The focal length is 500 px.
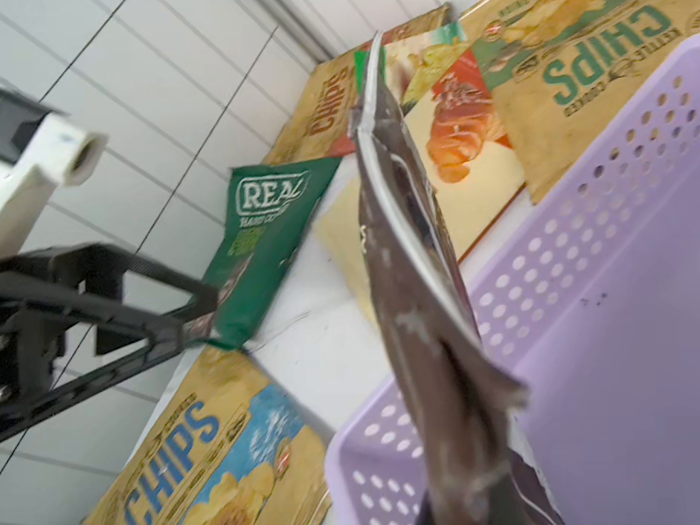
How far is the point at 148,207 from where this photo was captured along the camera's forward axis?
0.731 meters

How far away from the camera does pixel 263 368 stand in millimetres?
581

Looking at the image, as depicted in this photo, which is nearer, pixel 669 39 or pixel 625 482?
pixel 625 482

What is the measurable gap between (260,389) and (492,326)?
297 millimetres

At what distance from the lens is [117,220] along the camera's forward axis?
71.0 centimetres

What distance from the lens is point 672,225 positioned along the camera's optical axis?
11.78 inches

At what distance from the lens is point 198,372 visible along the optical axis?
63.4 cm

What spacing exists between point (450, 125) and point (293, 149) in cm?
32.8

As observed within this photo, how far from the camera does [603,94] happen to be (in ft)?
1.181

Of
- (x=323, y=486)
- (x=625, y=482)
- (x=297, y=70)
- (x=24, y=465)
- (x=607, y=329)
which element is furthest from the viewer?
(x=297, y=70)

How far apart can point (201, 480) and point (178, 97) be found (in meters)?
0.462

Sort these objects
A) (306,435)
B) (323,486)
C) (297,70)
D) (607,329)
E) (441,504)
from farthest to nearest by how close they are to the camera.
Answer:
(297,70)
(306,435)
(323,486)
(607,329)
(441,504)

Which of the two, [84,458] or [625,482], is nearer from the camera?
[625,482]

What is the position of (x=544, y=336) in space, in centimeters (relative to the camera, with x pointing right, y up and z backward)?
(13.7, -4.9, -33.8)

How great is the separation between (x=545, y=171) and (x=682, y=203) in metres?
0.109

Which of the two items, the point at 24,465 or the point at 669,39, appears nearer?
the point at 669,39

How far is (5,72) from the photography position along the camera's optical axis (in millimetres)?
632

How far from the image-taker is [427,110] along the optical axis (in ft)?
1.779

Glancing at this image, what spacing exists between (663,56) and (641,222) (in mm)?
125

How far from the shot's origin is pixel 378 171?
0.326 feet

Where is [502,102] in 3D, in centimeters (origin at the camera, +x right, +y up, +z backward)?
(14.7, 14.4, -45.1)

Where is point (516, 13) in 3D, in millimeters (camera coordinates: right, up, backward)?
(178, 250, -489)

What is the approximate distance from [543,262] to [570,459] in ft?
0.362
